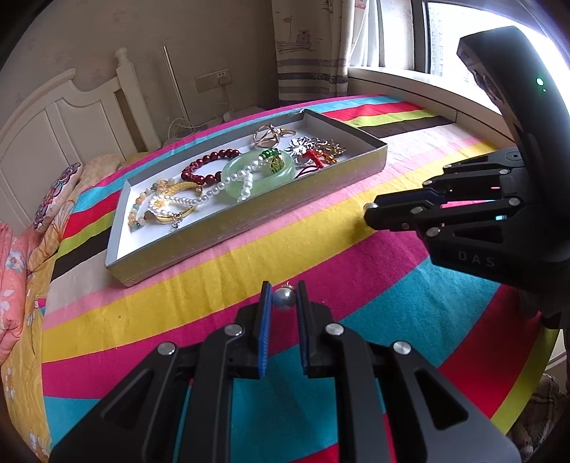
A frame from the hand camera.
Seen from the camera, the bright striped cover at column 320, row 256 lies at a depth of 16cm.
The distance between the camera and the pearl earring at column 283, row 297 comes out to 12cm.
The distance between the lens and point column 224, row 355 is 6cm.
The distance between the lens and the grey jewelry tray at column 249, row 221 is 18cm.
